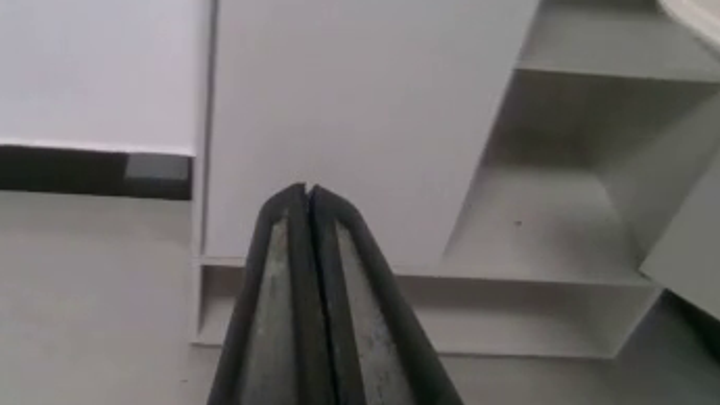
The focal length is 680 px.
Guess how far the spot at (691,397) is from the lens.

I'd estimate 85.8cm.

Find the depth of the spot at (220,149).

I'd estimate 57.5cm.

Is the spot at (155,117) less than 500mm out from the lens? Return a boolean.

false

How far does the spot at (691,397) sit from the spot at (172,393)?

About 60.9cm apart.

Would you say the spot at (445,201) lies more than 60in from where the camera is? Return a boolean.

false

